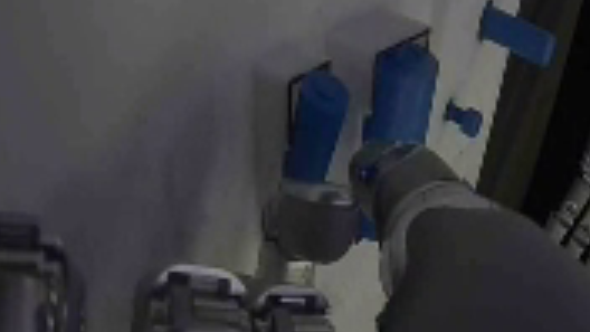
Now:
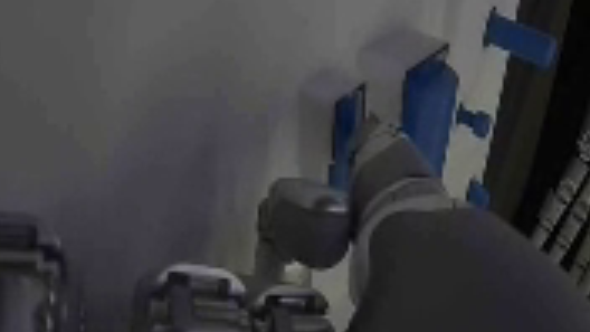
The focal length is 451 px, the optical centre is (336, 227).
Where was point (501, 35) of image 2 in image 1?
[498, 30]
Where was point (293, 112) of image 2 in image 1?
[245, 90]
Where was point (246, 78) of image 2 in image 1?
[192, 51]
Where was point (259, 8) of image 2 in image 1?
out of view
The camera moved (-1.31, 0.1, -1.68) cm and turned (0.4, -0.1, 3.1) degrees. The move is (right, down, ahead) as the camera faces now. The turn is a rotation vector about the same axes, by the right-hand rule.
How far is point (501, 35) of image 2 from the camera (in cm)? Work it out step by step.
Match in image 1: (498, 30)
Lens distortion: too large to triangulate
Estimated depth ≈ 26.1 cm
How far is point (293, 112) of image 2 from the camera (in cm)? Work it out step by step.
Match in image 1: (245, 90)
Lens distortion: too large to triangulate
Estimated depth ≈ 15.4 cm
